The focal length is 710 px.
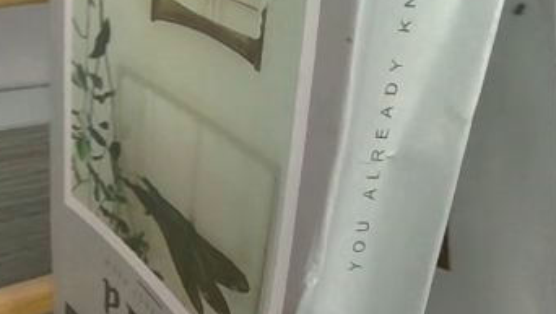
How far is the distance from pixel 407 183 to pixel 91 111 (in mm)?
112

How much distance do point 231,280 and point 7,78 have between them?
23.7cm

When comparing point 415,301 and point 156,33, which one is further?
point 156,33

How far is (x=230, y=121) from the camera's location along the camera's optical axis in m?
0.16

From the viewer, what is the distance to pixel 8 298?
0.27 metres

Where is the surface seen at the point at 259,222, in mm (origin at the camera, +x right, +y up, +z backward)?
(-4, -14, -151)

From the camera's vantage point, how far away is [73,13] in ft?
0.69

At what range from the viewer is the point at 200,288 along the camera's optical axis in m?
0.17

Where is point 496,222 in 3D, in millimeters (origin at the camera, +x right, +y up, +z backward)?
(50, -15, -159)

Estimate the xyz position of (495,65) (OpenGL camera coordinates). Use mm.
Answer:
(46, 19, -150)

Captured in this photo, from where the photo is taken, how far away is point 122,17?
193mm

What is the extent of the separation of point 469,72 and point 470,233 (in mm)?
50

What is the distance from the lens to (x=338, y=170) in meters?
0.13

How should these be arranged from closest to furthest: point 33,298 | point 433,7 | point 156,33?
point 433,7, point 156,33, point 33,298

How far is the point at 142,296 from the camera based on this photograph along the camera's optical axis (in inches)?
7.68

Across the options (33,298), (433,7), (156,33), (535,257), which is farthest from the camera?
(33,298)

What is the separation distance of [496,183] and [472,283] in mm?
27

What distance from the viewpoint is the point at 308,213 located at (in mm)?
136

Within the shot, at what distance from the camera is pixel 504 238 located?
6.28 inches

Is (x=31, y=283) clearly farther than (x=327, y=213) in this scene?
Yes

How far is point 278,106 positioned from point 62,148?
10.8cm

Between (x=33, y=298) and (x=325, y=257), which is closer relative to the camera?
(x=325, y=257)
